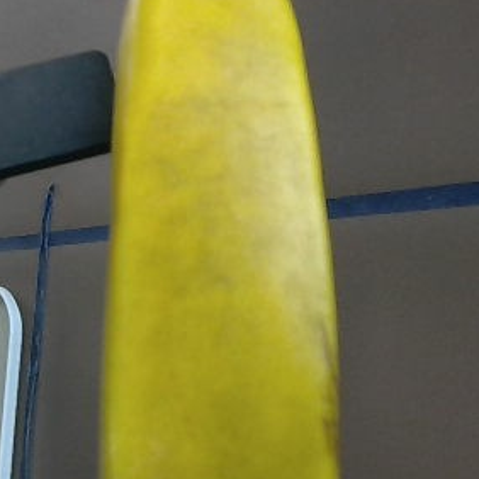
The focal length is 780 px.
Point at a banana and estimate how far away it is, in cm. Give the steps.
Pixel: (221, 405)
Opposite edges: (112, 230), (326, 230)
Apparent span = 326 - 112 = 214 px
Real span ≈ 3.0 cm
Distance = focal length * real span / apparent span = 780 * 3.0 / 214 = 10.9 cm
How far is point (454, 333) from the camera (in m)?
0.313
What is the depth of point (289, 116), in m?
0.115
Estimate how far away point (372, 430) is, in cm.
32.8
